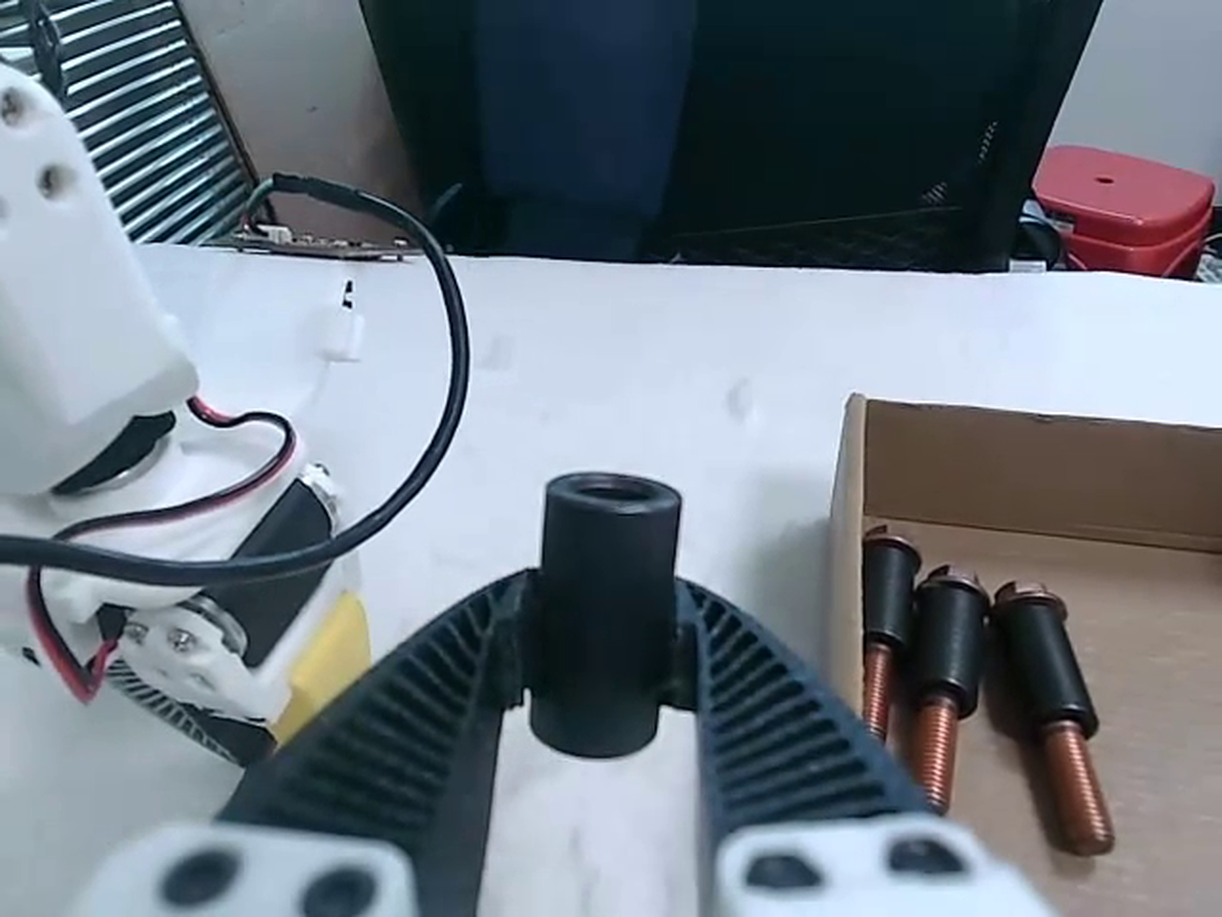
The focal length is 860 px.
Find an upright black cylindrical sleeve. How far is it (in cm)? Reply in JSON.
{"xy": [608, 554], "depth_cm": 11.9}
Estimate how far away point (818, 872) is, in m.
0.074
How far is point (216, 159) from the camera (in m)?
1.116
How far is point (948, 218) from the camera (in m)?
0.672
